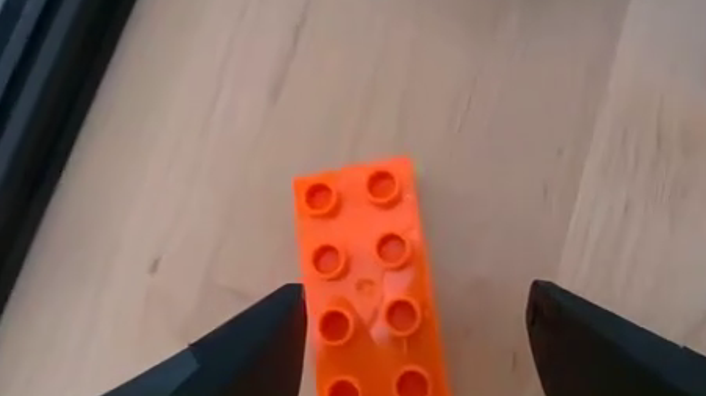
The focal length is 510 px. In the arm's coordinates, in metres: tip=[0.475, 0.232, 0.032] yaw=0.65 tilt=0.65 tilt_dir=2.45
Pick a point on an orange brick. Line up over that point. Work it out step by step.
Orange brick: pixel (370, 298)
Where the gripper would land: (419, 316)
Error right in the image ~ -0.011 m
Error up in the image ~ 0.005 m
Image right, in the arm's axes = (cos(yaw), sin(yaw)) = (cos(0.65), sin(0.65)) = (0.796, 0.605)
Image up, in the arm's axes = (-sin(yaw), cos(yaw)) = (-0.605, 0.796)
Move = error right * image right + error up * image up = -0.011 * (0.796, 0.605) + 0.005 * (-0.605, 0.796) = (-0.012, -0.003) m
Target = tip + move = (0.475, 0.232) + (-0.012, -0.003) = (0.463, 0.229) m
Length of the move = sqrt((-0.012)**2 + (-0.003)**2) = 0.012 m
Already lined up (within 0.02 m)? 0.012 < 0.02, so yes
